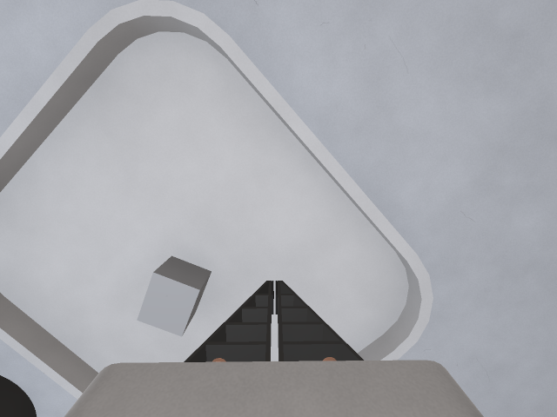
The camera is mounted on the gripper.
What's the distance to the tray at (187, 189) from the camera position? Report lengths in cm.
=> The camera sees the tray at (187, 189) at a depth of 15.0 centimetres.
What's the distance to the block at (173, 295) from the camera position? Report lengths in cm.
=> The camera sees the block at (173, 295) at a depth of 13.9 centimetres.
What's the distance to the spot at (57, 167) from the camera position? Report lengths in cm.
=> The camera sees the spot at (57, 167) at a depth of 14.9 centimetres.
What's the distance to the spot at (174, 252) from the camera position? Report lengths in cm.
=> The camera sees the spot at (174, 252) at a depth of 15.9 centimetres.
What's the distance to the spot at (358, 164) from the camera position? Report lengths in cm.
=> The camera sees the spot at (358, 164) at a depth of 14.9 centimetres.
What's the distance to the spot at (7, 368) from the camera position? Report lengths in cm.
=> The camera sees the spot at (7, 368) at a depth of 18.3 centimetres.
